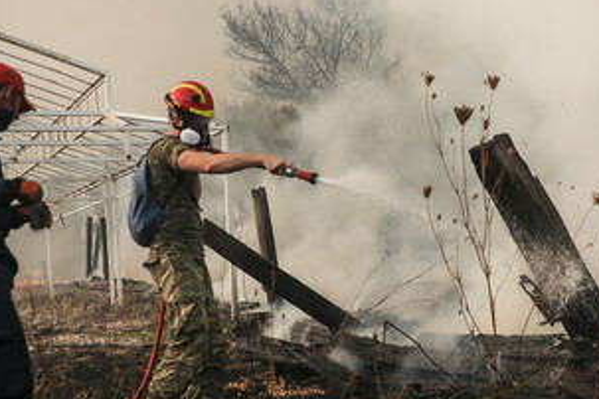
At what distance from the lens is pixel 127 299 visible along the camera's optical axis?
13506mm

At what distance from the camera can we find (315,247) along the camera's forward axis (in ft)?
55.0

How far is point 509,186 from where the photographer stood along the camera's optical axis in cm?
386

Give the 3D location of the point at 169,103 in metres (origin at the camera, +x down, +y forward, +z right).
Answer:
(-0.61, 4.10, -0.82)

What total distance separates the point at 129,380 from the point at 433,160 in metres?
11.9

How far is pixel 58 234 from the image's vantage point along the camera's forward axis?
33.8 m

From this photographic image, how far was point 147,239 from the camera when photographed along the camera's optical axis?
4036 millimetres

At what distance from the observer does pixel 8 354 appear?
9.64 ft

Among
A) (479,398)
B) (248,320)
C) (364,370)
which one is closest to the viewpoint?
(479,398)

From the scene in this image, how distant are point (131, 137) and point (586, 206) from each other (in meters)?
6.80

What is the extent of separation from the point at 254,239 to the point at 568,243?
14.5 meters

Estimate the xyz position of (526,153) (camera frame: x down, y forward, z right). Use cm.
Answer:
(-76, 979, 369)

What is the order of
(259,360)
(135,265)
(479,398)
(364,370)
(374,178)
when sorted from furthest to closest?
(135,265) → (374,178) → (259,360) → (364,370) → (479,398)

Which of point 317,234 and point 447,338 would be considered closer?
point 447,338

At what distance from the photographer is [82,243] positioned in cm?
3243

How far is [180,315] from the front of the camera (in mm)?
3890

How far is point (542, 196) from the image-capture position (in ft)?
12.9

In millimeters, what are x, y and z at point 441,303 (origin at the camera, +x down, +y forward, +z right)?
(1162, 6838, 1603)

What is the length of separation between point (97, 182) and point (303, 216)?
19.1 ft

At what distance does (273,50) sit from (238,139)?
3.68 meters

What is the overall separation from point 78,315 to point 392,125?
1009 centimetres

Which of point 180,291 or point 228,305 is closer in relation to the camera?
point 180,291

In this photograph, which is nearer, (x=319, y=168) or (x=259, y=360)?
(x=259, y=360)
